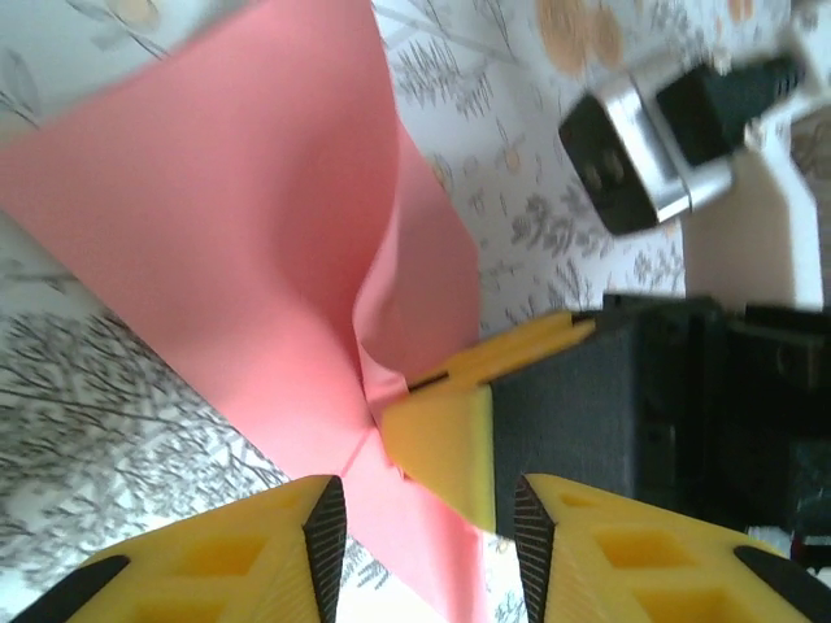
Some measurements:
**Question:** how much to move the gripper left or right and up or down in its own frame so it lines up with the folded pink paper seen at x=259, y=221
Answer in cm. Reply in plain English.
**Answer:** Go 4.1 centimeters left and 3.8 centimeters up.

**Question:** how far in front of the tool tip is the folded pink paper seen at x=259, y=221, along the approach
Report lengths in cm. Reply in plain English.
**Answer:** Approximately 5.2 centimeters.

